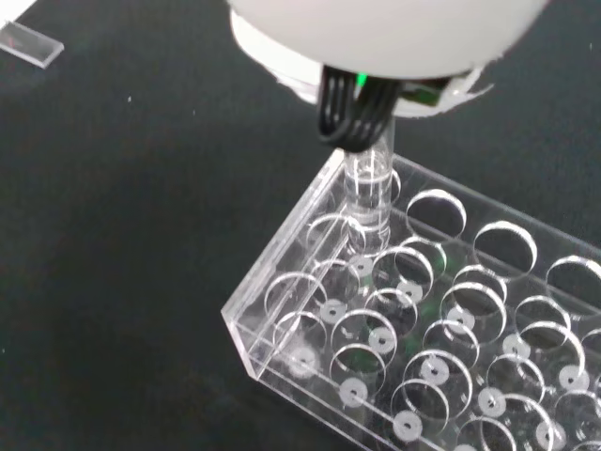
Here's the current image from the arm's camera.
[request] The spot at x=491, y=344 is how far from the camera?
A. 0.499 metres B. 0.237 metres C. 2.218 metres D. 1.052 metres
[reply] B.
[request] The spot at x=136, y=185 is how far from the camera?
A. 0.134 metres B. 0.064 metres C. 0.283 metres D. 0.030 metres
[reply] C.
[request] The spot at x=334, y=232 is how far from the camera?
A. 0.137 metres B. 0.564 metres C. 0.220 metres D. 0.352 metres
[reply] C.
